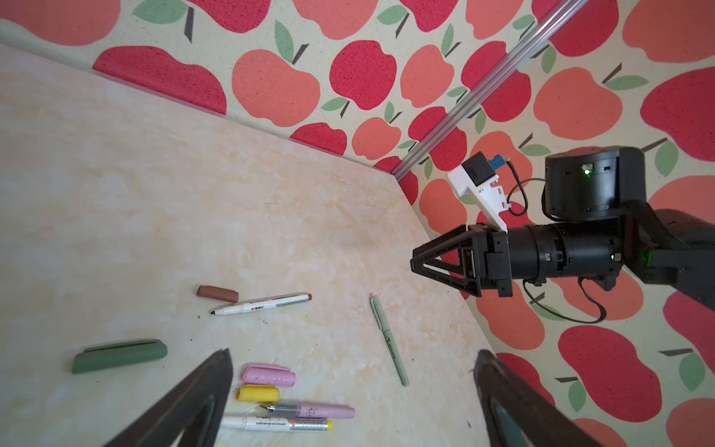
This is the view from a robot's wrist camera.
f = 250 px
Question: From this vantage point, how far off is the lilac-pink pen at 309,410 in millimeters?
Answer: It's roughly 275 mm from the lens.

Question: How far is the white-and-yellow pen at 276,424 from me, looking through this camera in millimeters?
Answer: 249 mm, roughly.

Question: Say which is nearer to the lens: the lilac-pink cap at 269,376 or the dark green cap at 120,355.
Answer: The dark green cap is closest.

